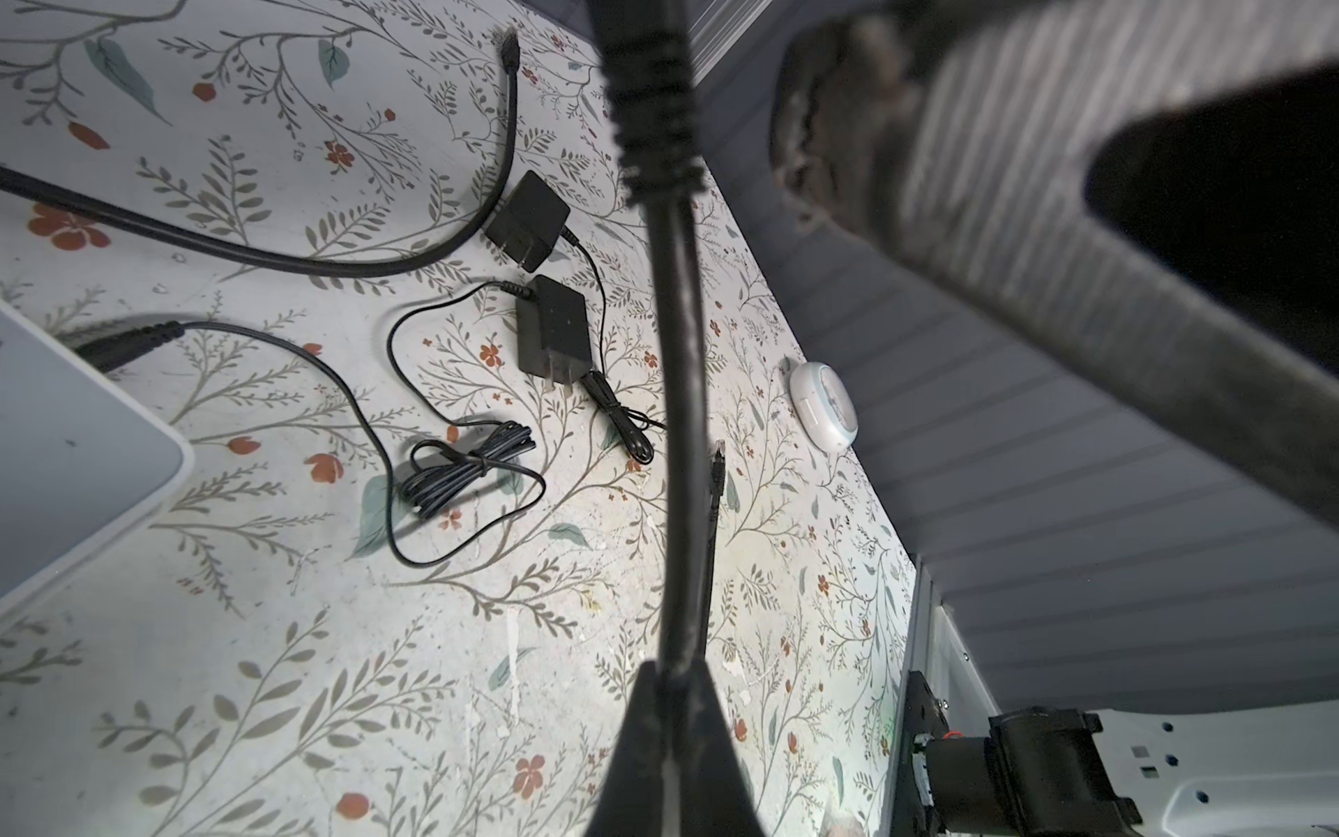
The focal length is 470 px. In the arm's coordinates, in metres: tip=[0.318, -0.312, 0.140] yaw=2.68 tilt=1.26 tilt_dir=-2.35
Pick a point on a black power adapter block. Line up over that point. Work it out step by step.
Black power adapter block: pixel (551, 318)
Where the gripper would land: (413, 747)
Offset right in the picture ≈ 0.004 m
Offset up in the picture ≈ 0.186 m
Picture right, in the arm's axes = (cos(yaw), sin(yaw)) = (cos(2.68), sin(2.68)) = (-0.895, 0.445)
Picture up, in the arm's axes = (-sin(yaw), cos(yaw)) = (-0.445, -0.895)
Move = offset right × picture right + offset up × picture up = 0.004 × (-0.895, 0.445) + 0.186 × (-0.445, -0.895) = (-0.086, -0.165) m
New position = tip + move = (0.318, -0.312) + (-0.086, -0.165) = (0.232, -0.477) m
Length of the move = √((-0.086)² + (-0.165)²) = 0.186 m
Lined up to begin with (within 0.02 m)? 0.186 ≥ 0.02, so no
